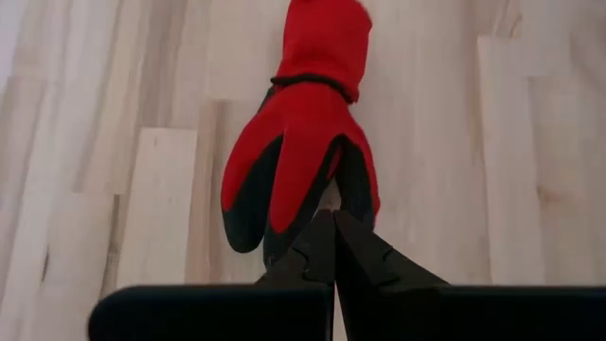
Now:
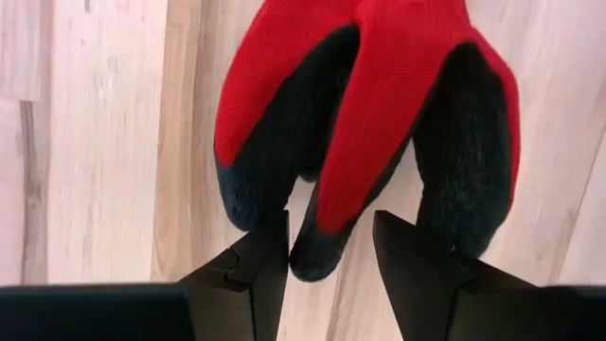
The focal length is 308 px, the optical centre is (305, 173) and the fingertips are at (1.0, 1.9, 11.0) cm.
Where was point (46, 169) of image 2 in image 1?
[123, 231]
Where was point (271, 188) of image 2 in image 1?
[251, 220]
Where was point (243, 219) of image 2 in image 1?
[239, 244]
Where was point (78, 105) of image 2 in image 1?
[145, 194]
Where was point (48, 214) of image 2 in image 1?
[119, 263]
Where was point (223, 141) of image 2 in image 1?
[228, 197]
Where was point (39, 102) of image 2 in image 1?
[124, 195]
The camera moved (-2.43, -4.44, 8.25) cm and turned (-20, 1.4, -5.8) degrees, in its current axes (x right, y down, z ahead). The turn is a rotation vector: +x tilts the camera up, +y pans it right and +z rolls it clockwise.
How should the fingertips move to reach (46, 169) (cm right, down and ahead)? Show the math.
Match in image 1: (123, 231)
Lens distortion: small
With the camera's turn undone = (123, 231) rotated by (20, -1.4, 5.8) degrees = (112, 103)
Shift in x = 112 - 46 = 66 px
Pixels from centre = 112 - 305 = -193 px
Depth = (focal length * move right - pixels from centre * move ahead) / shift = (308 * (-2.43) - (-193) * 8.25) / 66 = (-748.44 - (-1592.25)) / 66 = 843.81 / 66 = 12.8 cm
Right of the camera = (x - centre x) * depth / focal length = (46 - 305) * 12.8 / 308 = -10.8 cm
Down from the camera = (y - centre y) * depth / focal length = (169 - 173) * 12.8 / 308 = -0.2 cm
From the fingertips = (right, down, depth) - fingertips = (-10.8, -0.2, 12.8) - (1.0, 1.9, 11.0) = (-11.8, -2.1, 1.8) cm
Between the fingers? no
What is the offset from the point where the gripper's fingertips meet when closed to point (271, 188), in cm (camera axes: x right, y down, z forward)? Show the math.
Match in image 1: (251, 220)
Lens distortion: small
With the camera's turn undone = (251, 220) rotated by (20, -1.4, 5.8) degrees = (243, 105)
Shift in y = 105 - 188 = -83 px
Pixels from centre = 105 - 173 = -68 px
Depth = (focal length * move down - pixels from centre * move ahead) / shift = (308 * (-4.44) - (-68) * 8.25) / (-83) = (-1367.52 - (-561)) / (-83) = -806.52 / (-83) = 9.7 cm
Right of the camera = (x - centre x) * depth / focal length = (271 - 305) * 9.7 / 308 = -1.1 cm
Down from the camera = (y - centre y) * depth / focal length = (188 - 173) * 9.7 / 308 = 0.5 cm
From the fingertips = (right, down, depth) - fingertips = (-1.1, 0.5, 9.7) - (1.0, 1.9, 11.0) = (-2.1, -1.4, -1.3) cm
Between the fingers? maybe
